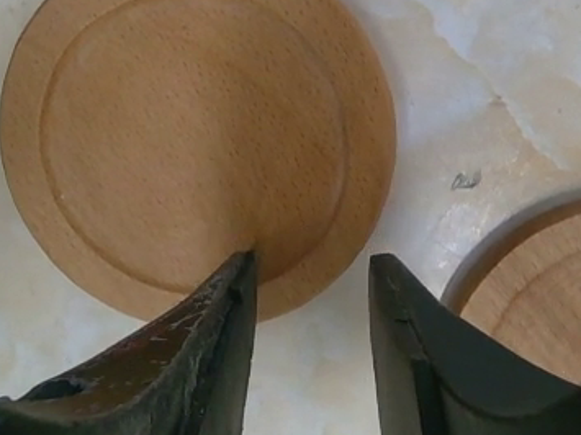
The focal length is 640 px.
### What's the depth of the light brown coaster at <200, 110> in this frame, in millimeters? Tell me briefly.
143 mm from the camera.

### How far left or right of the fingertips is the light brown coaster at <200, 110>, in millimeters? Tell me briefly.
About 25 mm to the left, I think.

